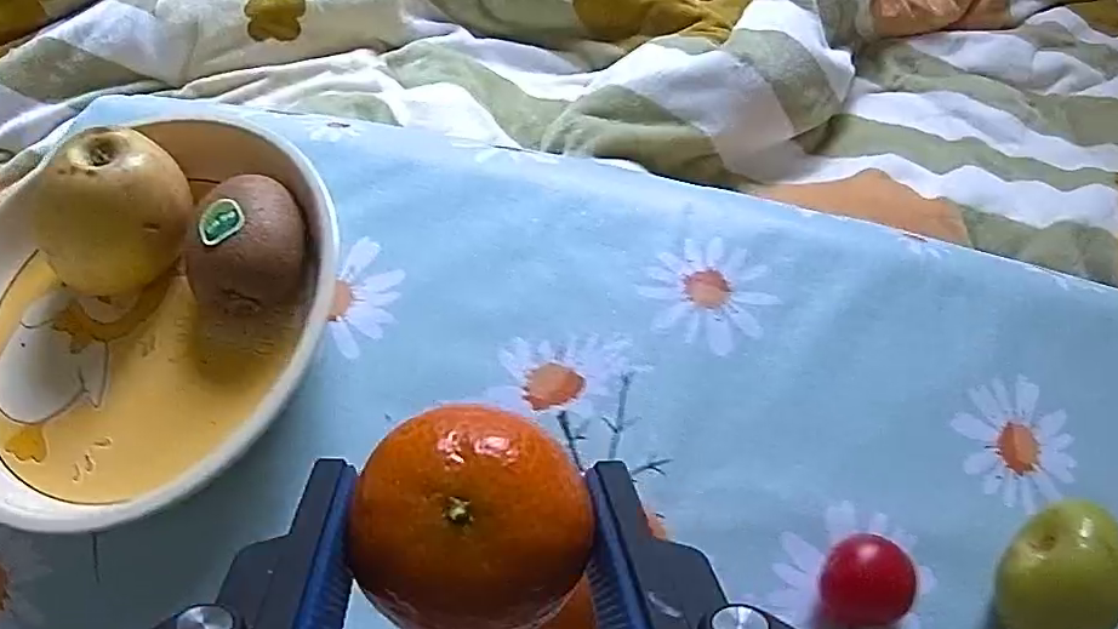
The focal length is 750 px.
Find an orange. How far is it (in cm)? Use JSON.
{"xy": [472, 527], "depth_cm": 9.5}
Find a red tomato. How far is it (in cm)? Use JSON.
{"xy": [870, 582], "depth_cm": 19.4}
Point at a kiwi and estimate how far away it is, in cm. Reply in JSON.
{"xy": [250, 232], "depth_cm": 27.0}
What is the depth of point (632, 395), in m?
0.27
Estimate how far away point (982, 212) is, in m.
0.47
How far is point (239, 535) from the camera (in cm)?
24.8
